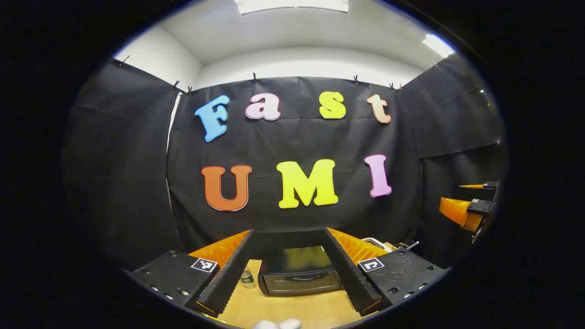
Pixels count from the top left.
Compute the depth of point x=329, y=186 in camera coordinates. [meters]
0.816 meters

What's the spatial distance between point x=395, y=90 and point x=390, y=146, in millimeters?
547 millimeters

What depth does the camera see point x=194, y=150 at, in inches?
31.3 inches

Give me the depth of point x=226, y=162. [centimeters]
82.0 centimeters

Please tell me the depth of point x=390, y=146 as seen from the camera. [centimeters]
76.6 centimeters

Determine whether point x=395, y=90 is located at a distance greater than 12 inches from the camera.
yep

